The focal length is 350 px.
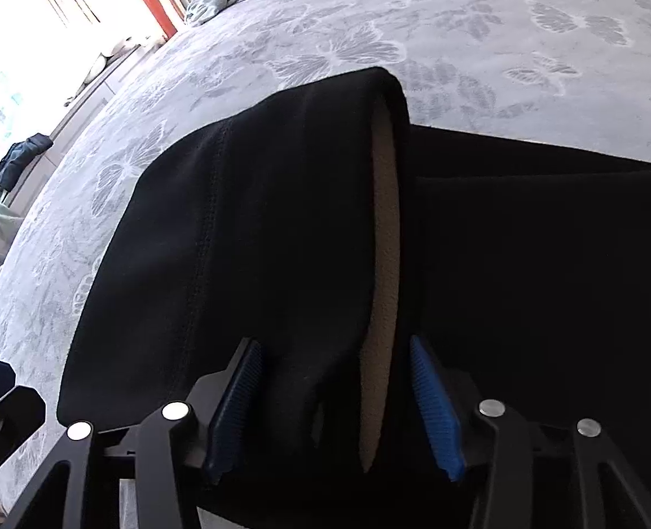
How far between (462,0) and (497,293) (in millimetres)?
406

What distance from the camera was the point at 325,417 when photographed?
3.97 inches

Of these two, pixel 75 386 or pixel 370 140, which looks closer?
pixel 370 140

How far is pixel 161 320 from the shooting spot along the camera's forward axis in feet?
0.47

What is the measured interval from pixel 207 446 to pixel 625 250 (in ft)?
0.55

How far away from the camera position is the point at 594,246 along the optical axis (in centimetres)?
11.0

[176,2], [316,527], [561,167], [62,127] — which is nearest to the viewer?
[316,527]

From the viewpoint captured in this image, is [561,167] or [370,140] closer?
[370,140]

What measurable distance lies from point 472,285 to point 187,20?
41.16 inches

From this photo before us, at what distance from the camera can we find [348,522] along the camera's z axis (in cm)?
9.9

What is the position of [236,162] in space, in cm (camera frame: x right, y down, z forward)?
(-3.9, -4.4, 14.3)

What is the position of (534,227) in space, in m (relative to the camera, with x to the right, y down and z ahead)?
(0.084, -0.014, 0.121)

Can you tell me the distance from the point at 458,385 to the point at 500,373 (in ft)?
0.11

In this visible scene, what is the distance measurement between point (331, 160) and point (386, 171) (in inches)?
0.77

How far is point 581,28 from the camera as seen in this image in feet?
0.73

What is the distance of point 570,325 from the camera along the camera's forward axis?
10.4cm

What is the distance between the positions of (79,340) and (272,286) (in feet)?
0.44

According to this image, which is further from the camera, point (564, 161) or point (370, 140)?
point (564, 161)

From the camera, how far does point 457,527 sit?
0.289 ft

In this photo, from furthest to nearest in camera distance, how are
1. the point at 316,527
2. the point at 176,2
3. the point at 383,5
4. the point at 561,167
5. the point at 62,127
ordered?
the point at 176,2, the point at 62,127, the point at 383,5, the point at 561,167, the point at 316,527

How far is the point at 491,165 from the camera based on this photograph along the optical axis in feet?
0.53

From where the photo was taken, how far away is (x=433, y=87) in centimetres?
23.3

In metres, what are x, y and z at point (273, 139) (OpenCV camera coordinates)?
(-0.021, -0.051, 0.134)
